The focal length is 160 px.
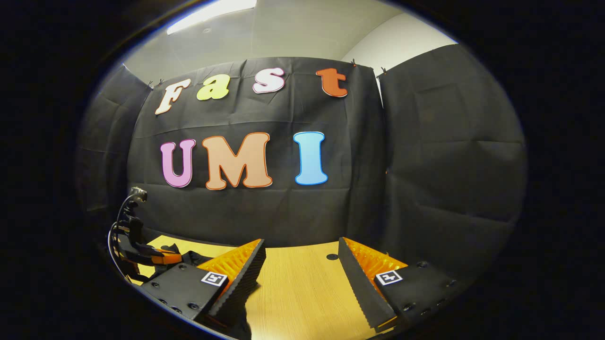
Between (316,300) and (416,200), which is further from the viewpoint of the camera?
(416,200)

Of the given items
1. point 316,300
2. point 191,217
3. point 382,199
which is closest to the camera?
point 316,300

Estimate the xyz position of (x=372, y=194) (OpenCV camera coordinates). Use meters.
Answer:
(0.401, 0.059, 0.790)

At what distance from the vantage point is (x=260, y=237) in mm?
736

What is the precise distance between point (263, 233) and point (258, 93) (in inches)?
33.54

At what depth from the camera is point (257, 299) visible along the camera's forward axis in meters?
0.324

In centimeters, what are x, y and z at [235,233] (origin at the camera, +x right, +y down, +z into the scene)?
(-33.1, 28.3, 72.0)

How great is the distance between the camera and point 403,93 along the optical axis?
576mm

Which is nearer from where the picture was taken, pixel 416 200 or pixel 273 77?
pixel 416 200

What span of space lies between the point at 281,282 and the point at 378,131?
932 mm

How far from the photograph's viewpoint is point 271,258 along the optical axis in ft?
1.909

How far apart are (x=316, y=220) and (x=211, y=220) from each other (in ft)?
1.813

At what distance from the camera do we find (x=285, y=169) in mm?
738

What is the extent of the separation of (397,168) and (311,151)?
1.581 ft

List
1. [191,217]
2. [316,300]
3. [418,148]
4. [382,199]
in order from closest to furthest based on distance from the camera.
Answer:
[316,300] → [418,148] → [191,217] → [382,199]

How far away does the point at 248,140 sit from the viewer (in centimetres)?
70.5

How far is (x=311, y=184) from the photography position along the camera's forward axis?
752 mm

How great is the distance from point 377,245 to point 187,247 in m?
1.091

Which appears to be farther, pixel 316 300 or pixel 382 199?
pixel 382 199

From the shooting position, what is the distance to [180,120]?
2.093ft

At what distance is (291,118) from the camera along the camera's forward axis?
72.1 centimetres

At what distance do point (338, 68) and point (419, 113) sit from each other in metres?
0.587

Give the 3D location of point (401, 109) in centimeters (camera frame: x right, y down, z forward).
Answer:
(56.2, -47.3, 62.9)
